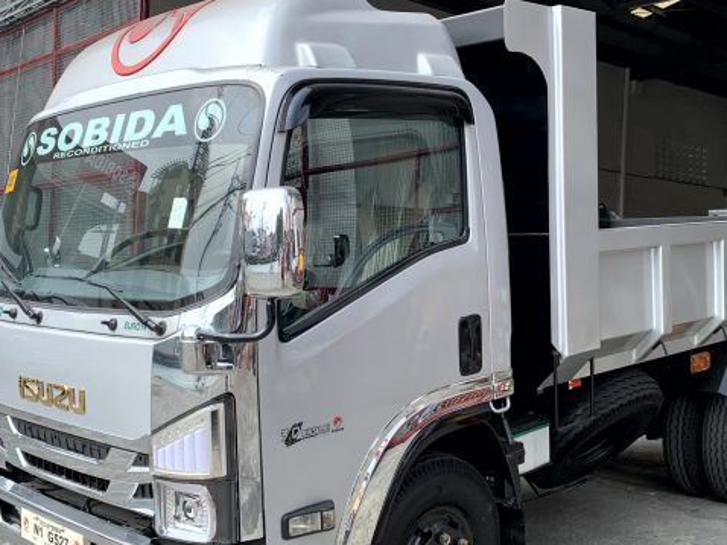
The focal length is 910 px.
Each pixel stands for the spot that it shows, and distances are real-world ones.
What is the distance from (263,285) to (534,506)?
3.64 meters

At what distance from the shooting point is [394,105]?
3398mm

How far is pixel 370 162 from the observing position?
10.9 ft

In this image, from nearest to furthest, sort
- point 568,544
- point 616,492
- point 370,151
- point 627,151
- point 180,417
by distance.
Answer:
1. point 180,417
2. point 370,151
3. point 568,544
4. point 616,492
5. point 627,151

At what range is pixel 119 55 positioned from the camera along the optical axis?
3.78 metres

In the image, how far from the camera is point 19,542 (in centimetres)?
349

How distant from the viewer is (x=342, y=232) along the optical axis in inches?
125

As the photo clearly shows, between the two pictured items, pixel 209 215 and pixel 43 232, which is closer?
pixel 209 215

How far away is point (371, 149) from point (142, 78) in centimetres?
94

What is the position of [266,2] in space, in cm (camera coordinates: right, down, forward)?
(-35, -98, 336)

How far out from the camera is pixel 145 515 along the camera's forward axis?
2970 mm

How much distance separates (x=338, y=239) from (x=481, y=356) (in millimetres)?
837

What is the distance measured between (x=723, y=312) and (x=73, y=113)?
3617 millimetres

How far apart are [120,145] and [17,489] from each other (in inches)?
54.1

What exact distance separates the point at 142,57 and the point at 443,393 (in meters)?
1.78

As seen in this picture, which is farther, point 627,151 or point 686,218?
point 627,151

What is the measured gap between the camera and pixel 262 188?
112 inches

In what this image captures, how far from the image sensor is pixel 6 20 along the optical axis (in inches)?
546

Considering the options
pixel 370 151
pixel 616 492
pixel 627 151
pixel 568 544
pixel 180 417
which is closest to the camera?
pixel 180 417

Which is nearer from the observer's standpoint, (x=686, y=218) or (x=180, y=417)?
(x=180, y=417)

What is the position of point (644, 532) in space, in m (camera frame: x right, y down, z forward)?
(1.62, 1.50, 5.17)

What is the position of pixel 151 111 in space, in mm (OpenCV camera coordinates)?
(-764, -577, 3323)

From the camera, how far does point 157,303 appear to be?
2.99m
